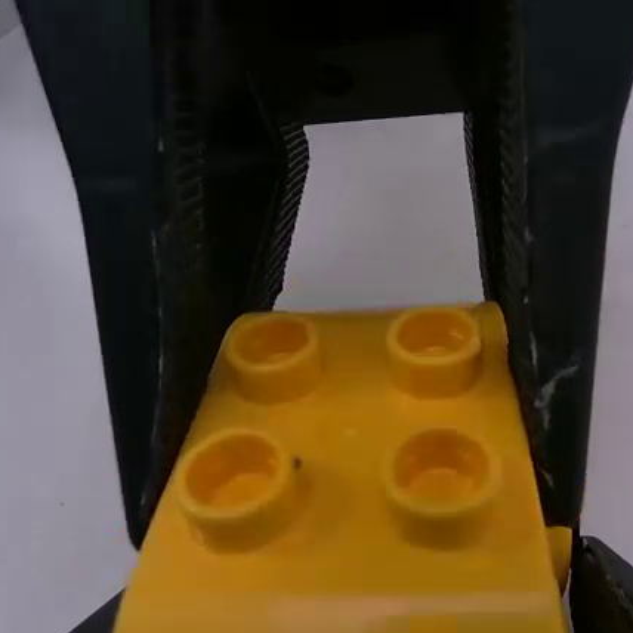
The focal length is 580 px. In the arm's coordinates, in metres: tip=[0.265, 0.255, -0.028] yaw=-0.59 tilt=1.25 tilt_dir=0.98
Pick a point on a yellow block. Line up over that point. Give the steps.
Yellow block: pixel (345, 555)
Going straight down, the gripper lands at: (392, 574)
Gap right in the picture ~ -0.003 m
Gap up in the picture ~ -0.021 m, ignoring height (the point only appears above the landing spot because of the viewpoint)
Picture right, in the arm's axes = (cos(yaw), sin(yaw)) = (cos(-0.59), sin(-0.59)) = (0.831, -0.556)
Picture up, in the arm's axes = (-sin(yaw), cos(yaw)) = (0.556, 0.831)
Move = gap right * picture right + gap up * picture up = -0.003 * (0.831, -0.556) + (-0.021) * (0.556, 0.831) = (-0.014, -0.016) m
Target = tip + move = (0.265, 0.255) + (-0.014, -0.016) = (0.251, 0.239) m
Length of the move = sqrt((-0.014)**2 + (-0.016)**2) = 0.021 m
Lined up already (within 0.02 m)? 0.021 >= 0.02, so no
